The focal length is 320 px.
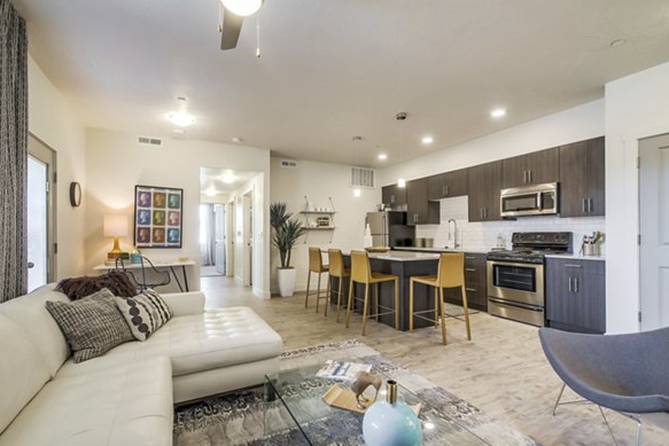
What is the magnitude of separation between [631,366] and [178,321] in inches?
122

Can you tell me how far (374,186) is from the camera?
7.67 m

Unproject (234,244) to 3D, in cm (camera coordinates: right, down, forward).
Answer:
(-278, 60, 896)

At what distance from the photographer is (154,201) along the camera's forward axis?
510cm

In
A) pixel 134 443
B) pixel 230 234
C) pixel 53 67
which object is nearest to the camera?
pixel 134 443

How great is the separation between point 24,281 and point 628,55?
525cm

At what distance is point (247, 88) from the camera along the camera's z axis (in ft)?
11.4

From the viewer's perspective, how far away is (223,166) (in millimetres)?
5613

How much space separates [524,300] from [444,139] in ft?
9.04

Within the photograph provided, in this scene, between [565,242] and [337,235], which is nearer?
[565,242]

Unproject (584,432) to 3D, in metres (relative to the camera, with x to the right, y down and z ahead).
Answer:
(1.50, 1.26, 1.95)

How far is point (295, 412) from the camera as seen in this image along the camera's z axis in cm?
156

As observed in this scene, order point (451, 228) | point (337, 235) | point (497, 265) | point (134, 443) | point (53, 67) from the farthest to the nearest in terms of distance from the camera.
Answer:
point (337, 235)
point (451, 228)
point (497, 265)
point (53, 67)
point (134, 443)

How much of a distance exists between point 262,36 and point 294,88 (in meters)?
0.95

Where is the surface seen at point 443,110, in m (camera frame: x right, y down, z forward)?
(1.38, -1.43, 4.12)

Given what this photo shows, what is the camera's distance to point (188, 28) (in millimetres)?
2436

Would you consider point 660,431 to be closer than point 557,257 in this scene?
Yes

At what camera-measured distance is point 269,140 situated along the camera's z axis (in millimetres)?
5398

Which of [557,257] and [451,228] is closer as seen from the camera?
[557,257]

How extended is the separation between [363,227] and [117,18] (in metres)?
5.83

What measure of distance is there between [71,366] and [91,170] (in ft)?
12.9

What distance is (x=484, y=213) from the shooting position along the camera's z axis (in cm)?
511

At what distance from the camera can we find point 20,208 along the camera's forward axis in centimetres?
231
